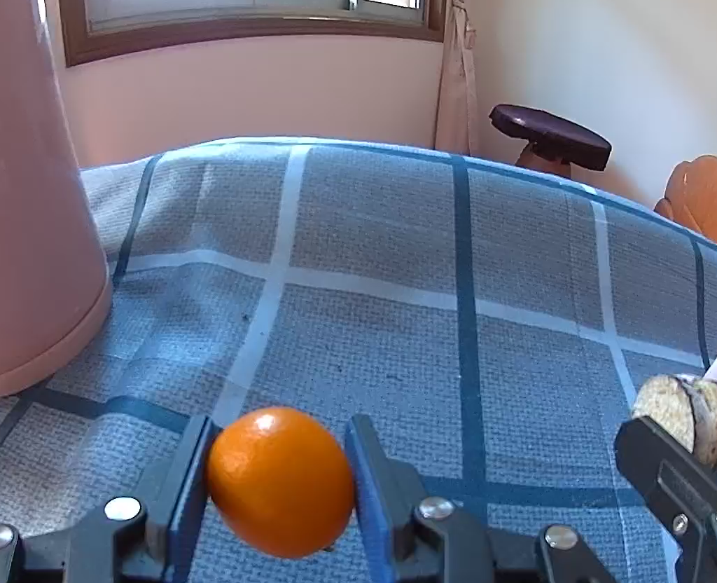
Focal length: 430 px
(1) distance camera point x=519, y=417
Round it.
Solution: I'd say 19 cm.
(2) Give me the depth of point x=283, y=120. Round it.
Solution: Around 131 cm.
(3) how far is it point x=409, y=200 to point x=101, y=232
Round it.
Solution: It's about 21 cm.
